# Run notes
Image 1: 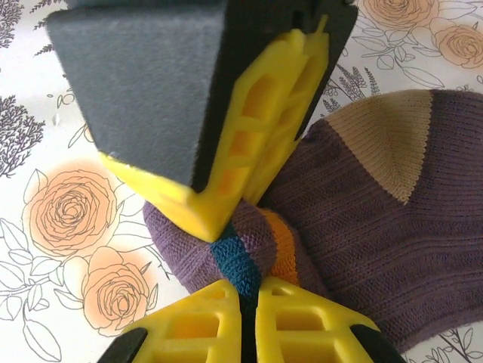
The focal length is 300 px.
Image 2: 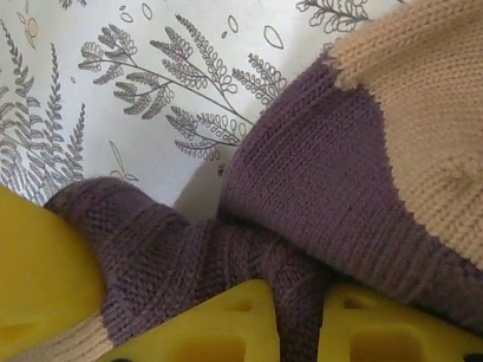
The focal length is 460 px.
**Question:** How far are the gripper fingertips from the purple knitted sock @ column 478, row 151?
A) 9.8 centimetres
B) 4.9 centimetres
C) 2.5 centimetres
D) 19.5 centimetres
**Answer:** B

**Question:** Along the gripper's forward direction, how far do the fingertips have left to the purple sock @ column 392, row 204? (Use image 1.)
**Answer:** 2.0 centimetres.

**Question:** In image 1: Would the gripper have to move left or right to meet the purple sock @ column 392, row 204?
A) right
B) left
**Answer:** A

